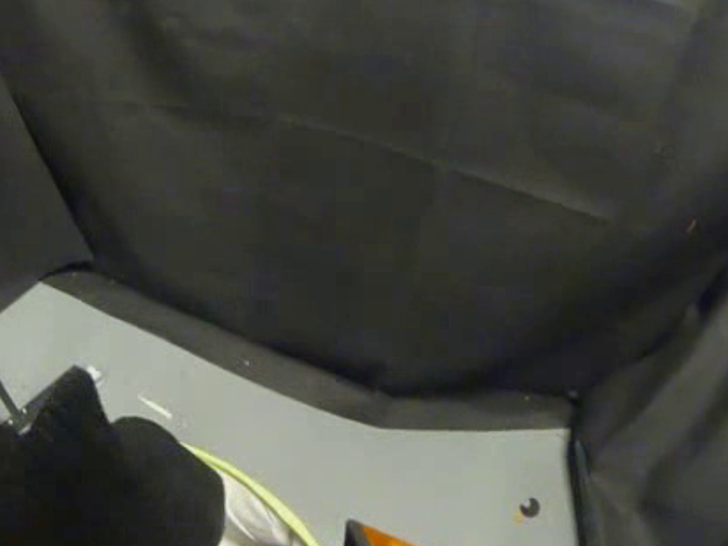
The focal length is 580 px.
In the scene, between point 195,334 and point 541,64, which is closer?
point 541,64

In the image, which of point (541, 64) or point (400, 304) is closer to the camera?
point (541, 64)

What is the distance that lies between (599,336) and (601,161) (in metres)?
0.38

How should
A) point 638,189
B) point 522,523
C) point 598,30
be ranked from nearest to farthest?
point 598,30 → point 638,189 → point 522,523

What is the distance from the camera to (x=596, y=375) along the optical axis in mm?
1059

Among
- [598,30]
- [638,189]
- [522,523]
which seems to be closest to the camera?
[598,30]

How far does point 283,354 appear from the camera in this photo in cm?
97.1

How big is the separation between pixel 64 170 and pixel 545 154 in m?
0.76

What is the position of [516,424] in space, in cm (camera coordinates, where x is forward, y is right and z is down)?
(103.8, 30.9, 32.4)

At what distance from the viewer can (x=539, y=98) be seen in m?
0.71

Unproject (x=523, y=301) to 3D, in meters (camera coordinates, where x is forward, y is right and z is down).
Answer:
(0.900, 0.264, 0.049)

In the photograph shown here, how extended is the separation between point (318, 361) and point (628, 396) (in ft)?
2.00

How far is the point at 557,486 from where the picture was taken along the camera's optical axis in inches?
38.73

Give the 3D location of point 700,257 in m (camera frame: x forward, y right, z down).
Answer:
(0.819, 0.567, -0.036)

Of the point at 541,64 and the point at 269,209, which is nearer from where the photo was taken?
the point at 541,64

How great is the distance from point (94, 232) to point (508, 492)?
0.92 meters

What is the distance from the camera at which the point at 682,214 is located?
2.520ft

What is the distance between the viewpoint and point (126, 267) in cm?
94.5

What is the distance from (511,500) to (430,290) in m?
0.46

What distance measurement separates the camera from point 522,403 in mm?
1079

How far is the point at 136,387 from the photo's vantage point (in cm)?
80.7

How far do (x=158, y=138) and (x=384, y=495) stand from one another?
73.3 cm

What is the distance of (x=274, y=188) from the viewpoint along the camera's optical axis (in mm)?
825
